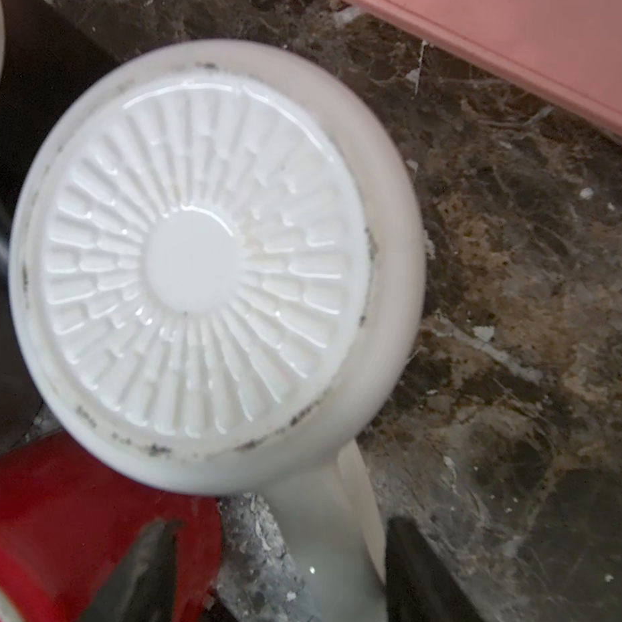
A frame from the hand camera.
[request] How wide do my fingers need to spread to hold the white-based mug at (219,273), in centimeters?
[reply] approx. 8.4 centimeters
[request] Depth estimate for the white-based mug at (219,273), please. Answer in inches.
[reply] approx. 3.5 inches
